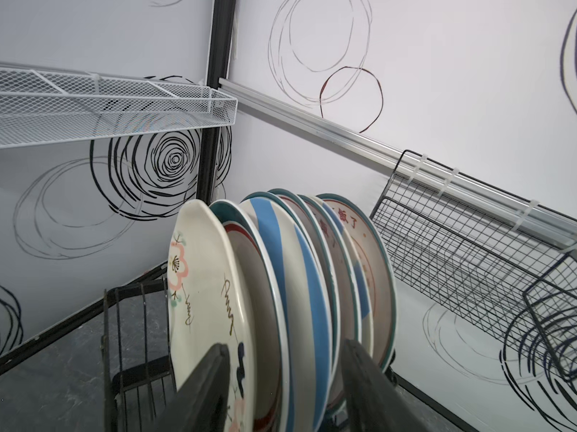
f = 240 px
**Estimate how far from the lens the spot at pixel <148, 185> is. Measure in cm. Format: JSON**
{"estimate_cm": 52.7}

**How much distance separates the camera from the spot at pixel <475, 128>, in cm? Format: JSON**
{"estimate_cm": 38.4}

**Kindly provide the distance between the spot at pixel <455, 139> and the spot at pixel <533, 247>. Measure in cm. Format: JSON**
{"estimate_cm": 19.3}

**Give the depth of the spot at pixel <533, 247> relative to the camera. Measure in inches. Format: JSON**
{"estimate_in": 14.7}

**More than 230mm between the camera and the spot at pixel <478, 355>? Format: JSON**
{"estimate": true}

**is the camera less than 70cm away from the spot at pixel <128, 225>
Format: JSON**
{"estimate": true}

